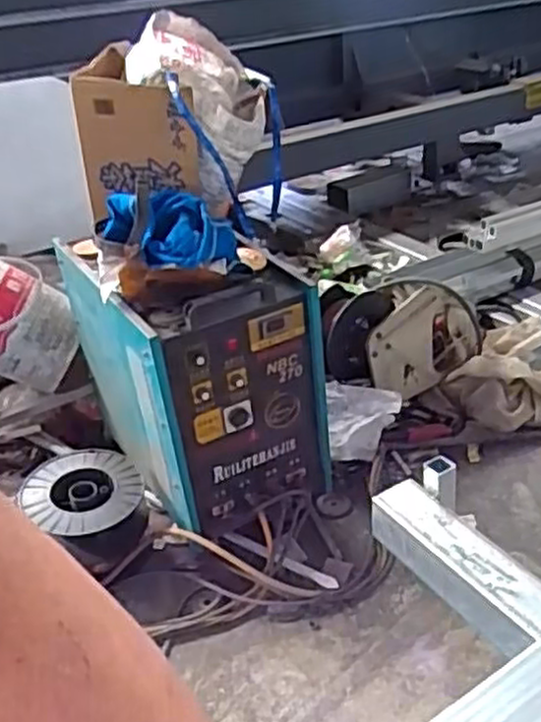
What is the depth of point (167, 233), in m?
1.358
